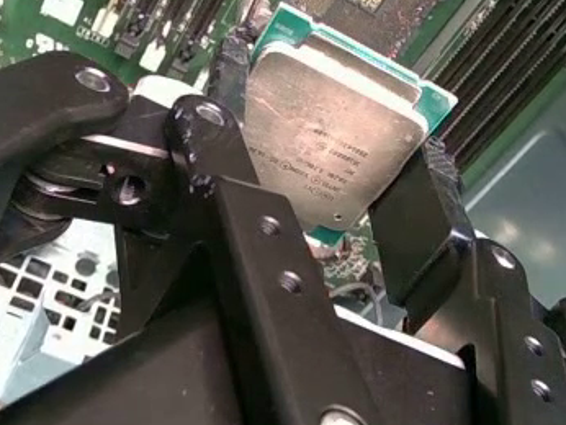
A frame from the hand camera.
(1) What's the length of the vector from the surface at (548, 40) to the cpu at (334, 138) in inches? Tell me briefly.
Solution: approx 5.3 in
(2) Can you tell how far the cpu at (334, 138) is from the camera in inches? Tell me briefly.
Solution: 5.8 in from the camera.
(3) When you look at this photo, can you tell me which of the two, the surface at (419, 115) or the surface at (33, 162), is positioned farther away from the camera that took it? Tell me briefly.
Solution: Probably the surface at (419, 115).
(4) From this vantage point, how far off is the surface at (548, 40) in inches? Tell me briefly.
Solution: Estimated at 9.4 in.
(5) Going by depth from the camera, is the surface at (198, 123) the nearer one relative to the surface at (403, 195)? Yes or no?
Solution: Yes.
